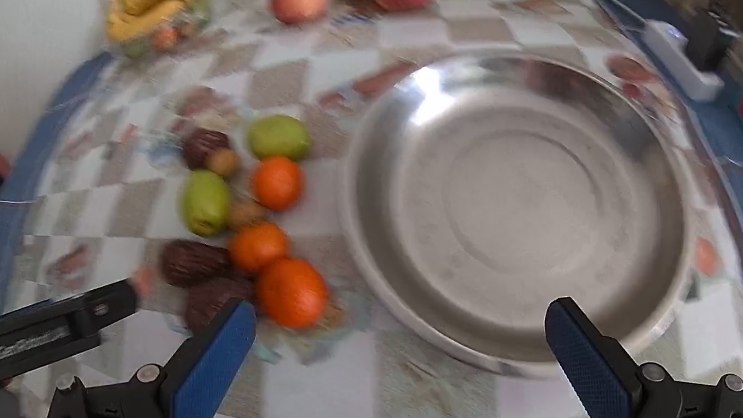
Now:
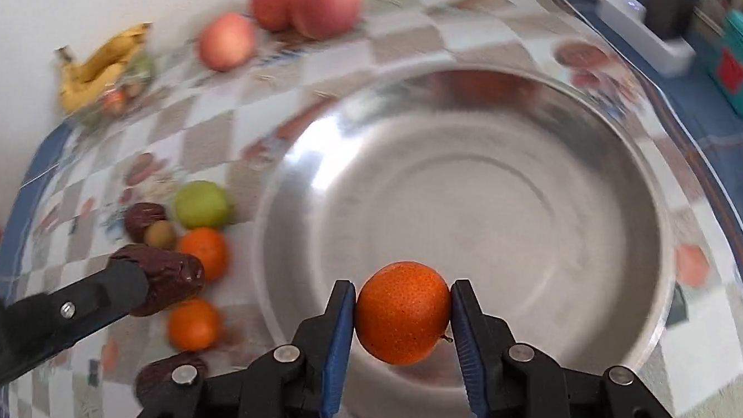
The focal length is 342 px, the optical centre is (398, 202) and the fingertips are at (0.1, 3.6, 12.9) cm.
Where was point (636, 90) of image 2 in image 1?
[671, 107]
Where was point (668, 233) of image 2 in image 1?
[691, 226]
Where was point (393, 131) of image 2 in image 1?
[471, 101]
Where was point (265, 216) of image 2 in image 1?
[358, 151]
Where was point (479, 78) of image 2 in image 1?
[548, 71]
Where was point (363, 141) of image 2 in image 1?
[444, 105]
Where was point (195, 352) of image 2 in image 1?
[264, 273]
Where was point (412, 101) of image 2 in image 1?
[489, 79]
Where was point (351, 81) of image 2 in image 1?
[428, 52]
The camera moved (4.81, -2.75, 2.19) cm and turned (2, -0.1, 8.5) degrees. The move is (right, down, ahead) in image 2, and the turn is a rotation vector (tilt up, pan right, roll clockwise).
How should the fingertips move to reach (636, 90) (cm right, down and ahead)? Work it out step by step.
In image 1: (671, 107)
Lens distortion: too large to triangulate
Estimated depth ~ 22.0 cm
Right of the camera ~ 19.6 cm
Down from the camera ~ -9.3 cm
Offset = (right, down, depth) - fingertips = (19.6, -9.3, 22.0) - (0.1, 3.6, 12.9) = (19.5, -12.9, 9.1) cm
Between the fingers? no
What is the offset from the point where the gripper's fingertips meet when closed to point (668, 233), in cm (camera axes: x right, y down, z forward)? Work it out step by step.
In image 1: (691, 226)
Lens distortion: too large to triangulate
Estimated depth ~ 13.6 cm
Right of the camera ~ 14.1 cm
Down from the camera ~ 1.6 cm
Offset = (right, down, depth) - fingertips = (14.1, 1.6, 13.6) - (0.1, 3.6, 12.9) = (14.0, -2.0, 0.7) cm
Between the fingers? no
